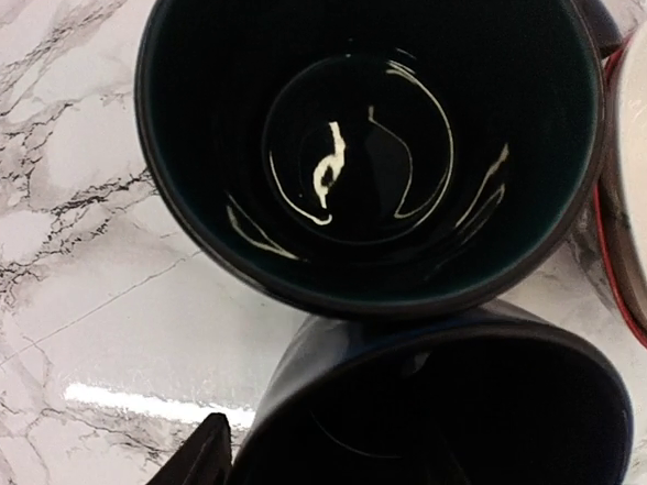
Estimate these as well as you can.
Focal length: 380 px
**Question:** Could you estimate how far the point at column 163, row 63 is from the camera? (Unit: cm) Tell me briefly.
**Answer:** Maybe 6.1 cm.

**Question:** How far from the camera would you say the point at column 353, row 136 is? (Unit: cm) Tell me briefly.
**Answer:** The depth is 13.6 cm.

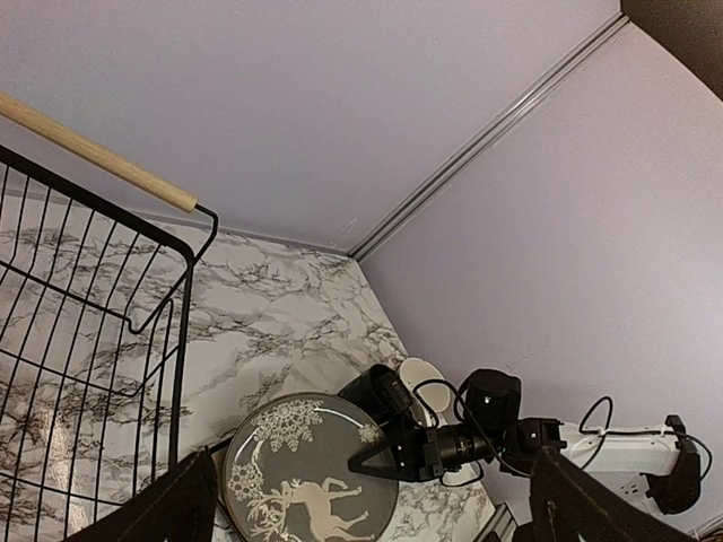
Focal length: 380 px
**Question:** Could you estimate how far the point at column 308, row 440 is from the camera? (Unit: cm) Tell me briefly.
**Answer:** Maybe 42.7 cm.

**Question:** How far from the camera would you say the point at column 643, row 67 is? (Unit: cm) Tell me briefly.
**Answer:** The depth is 61.2 cm.

